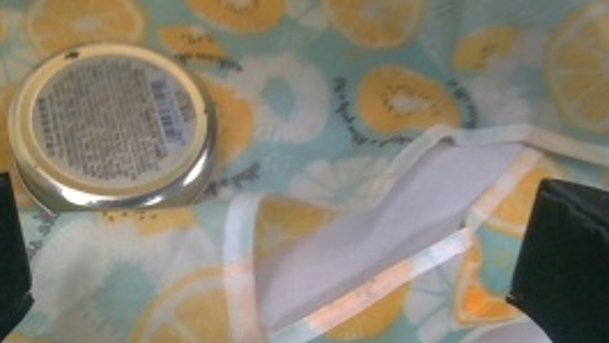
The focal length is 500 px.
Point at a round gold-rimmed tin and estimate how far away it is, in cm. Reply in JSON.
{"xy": [113, 120], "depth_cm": 16.7}
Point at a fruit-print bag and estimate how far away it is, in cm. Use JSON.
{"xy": [421, 84], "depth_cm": 22.6}
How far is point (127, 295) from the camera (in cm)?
12.3
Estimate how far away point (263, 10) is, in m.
0.23
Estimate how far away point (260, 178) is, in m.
0.19
